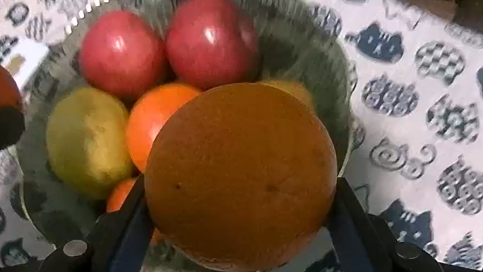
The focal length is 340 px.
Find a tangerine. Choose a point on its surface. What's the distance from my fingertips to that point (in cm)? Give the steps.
Where the fingertips would meet: pixel (243, 192), depth: about 12.9 cm
Tangerine: pixel (160, 102), depth: about 20.3 cm
Forward = object depth - fingertip depth = 20.3 - 12.9 = 7.4 cm
Right of the fingertips: about -5.1 cm
Down from the fingertips: about -3.5 cm
Total distance = sqrt(forward^2 + right^2 + down^2) = sqrt(7.4^2 + (-5.1)^2 + (-3.5)^2) = 9.6 cm
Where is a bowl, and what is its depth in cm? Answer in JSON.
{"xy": [299, 50], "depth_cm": 25.6}
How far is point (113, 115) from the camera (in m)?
0.215
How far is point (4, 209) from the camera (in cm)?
23.0
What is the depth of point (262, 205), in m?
0.087
